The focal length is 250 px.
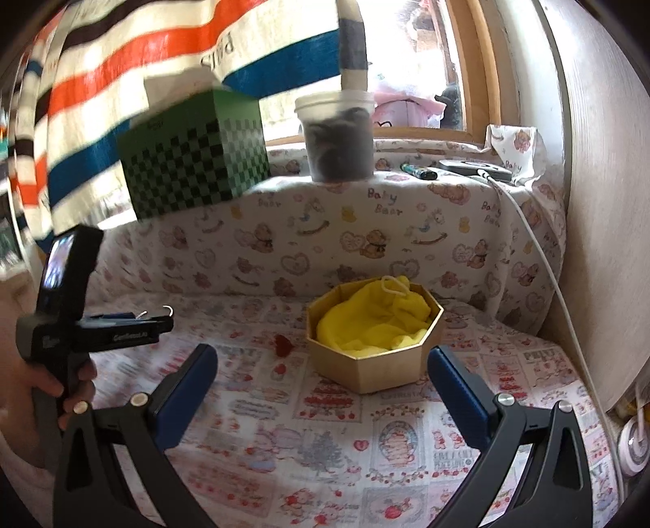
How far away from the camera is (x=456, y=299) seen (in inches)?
11.58

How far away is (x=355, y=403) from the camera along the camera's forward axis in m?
0.18

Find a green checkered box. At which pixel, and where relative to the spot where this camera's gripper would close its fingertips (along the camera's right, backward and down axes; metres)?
(195, 163), offset (-0.143, -0.101, -0.160)

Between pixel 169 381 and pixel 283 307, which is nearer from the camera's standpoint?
pixel 169 381

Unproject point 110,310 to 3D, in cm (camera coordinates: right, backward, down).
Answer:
(-40.8, -34.2, 7.0)

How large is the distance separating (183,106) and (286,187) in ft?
0.52

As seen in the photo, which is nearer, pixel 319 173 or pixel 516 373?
pixel 516 373

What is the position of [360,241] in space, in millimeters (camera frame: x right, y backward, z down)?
(42, -280, -37)

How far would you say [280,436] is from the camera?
0.520 ft

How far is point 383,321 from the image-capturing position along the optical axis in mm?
251

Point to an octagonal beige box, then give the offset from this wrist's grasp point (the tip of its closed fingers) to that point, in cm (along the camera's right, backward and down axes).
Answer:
[374, 358], offset (3.5, -3.8, 2.3)

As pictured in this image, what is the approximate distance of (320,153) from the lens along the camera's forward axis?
255 mm

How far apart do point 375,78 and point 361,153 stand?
0.23 meters

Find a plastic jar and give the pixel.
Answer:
[339,138]

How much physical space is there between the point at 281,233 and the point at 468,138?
1.132 ft

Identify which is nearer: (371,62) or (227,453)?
(227,453)

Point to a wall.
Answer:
(601, 203)

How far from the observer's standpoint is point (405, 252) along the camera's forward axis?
27.6 centimetres

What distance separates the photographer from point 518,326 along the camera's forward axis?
0.956ft

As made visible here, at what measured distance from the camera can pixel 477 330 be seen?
24.0cm

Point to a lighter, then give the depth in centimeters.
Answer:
[419,173], 25.2 centimeters

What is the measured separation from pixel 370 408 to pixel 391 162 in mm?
307
